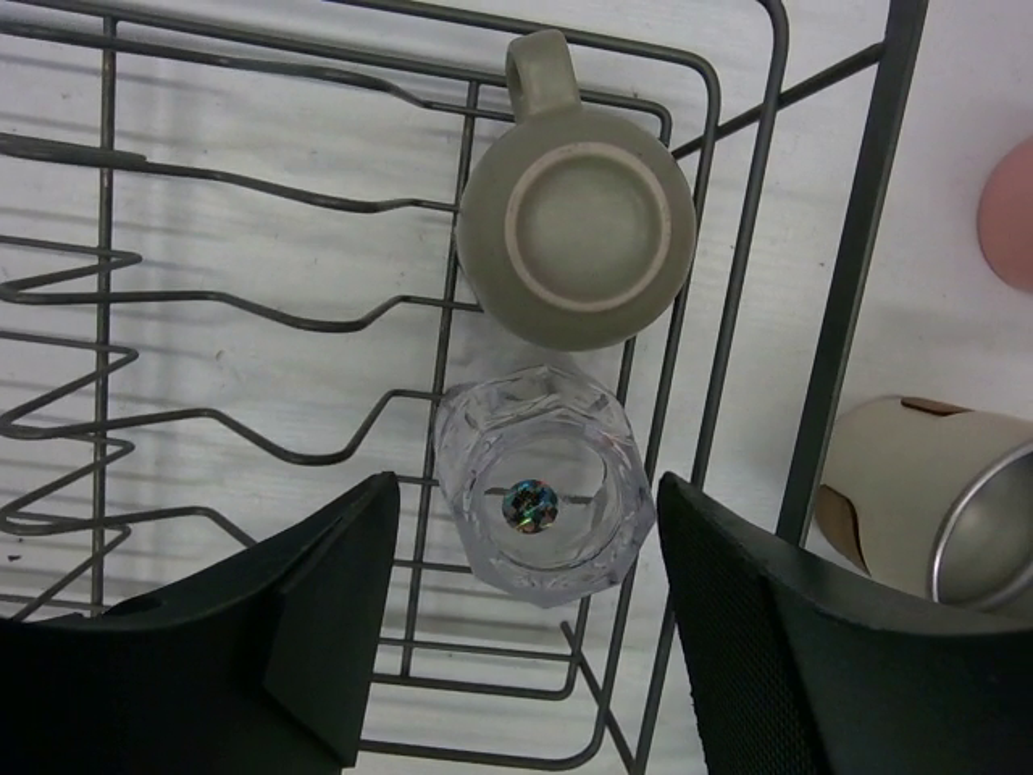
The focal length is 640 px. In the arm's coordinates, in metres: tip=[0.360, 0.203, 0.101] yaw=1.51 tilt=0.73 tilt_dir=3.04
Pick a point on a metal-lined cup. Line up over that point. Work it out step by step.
Metal-lined cup: at (927, 480)
Going straight down, the gripper lands at: (523, 474)
Error right in the picture ≈ 0.114 m
Error up in the picture ≈ -0.009 m
Picture right, in the arm's axes = (cos(yaw), sin(yaw)) = (cos(1.51), sin(1.51)) = (0.061, 0.998)
Picture up, in the arm's axes = (-sin(yaw), cos(yaw)) = (-0.998, 0.061)
Move = error right * picture right + error up * picture up = 0.114 * (0.061, 0.998) + (-0.009) * (-0.998, 0.061) = (0.016, 0.113) m
New position = tip + move = (0.360, 0.203) + (0.016, 0.113) = (0.376, 0.316) m
Distance to move = sqrt(0.016^2 + 0.113^2) = 0.114 m
Already lined up (within 0.02 m)? 0.114 >= 0.02, so no
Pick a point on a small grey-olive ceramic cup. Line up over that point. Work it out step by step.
Small grey-olive ceramic cup: at (575, 233)
Going straight down, the gripper lands at: (523, 474)
Error right in the picture ≈ 0.012 m
Error up in the picture ≈ 0.056 m
Picture right, in the arm's axes = (cos(yaw), sin(yaw)) = (cos(1.51), sin(1.51)) = (0.061, 0.998)
Picture up, in the arm's axes = (-sin(yaw), cos(yaw)) = (-0.998, 0.061)
Move = error right * picture right + error up * picture up = 0.012 * (0.061, 0.998) + 0.056 * (-0.998, 0.061) = (-0.055, 0.015) m
New position = tip + move = (0.360, 0.203) + (-0.055, 0.015) = (0.305, 0.218) m
Distance to move = sqrt((-0.055)^2 + 0.015^2) = 0.057 m
Already lined up (within 0.02 m)? 0.057 >= 0.02, so no
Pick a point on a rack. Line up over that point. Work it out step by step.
Rack: at (894, 52)
Going straight down, the gripper lands at: (523, 474)
Error right in the picture ≈ 0.065 m
Error up in the picture ≈ 0.084 m
Picture right, in the arm's axes = (cos(yaw), sin(yaw)) = (cos(1.51), sin(1.51)) = (0.061, 0.998)
Picture up, in the arm's axes = (-sin(yaw), cos(yaw)) = (-0.998, 0.061)
Move = error right * picture right + error up * picture up = 0.065 * (0.061, 0.998) + 0.084 * (-0.998, 0.061) = (-0.080, 0.070) m
New position = tip + move = (0.360, 0.203) + (-0.080, 0.070) = (0.280, 0.273) m
Distance to move = sqrt((-0.080)^2 + 0.070^2) = 0.106 m
Already lined up (within 0.02 m)? 0.106 >= 0.02, so no
